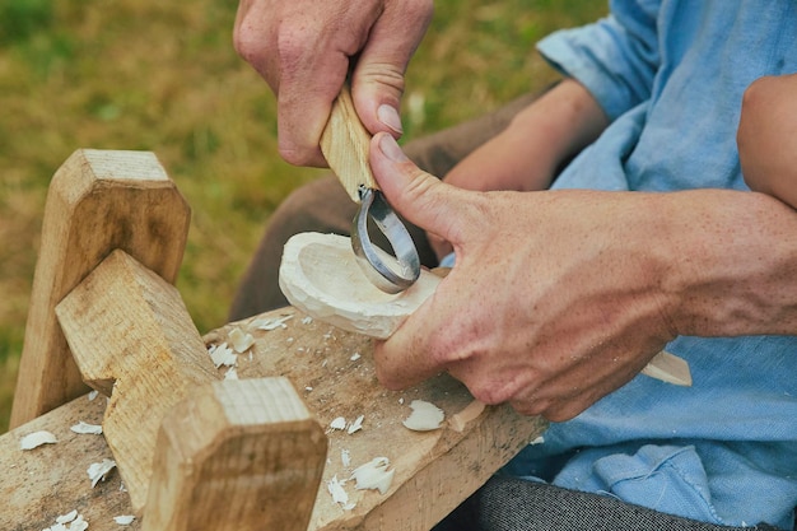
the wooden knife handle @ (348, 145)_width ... 1.1 inches.
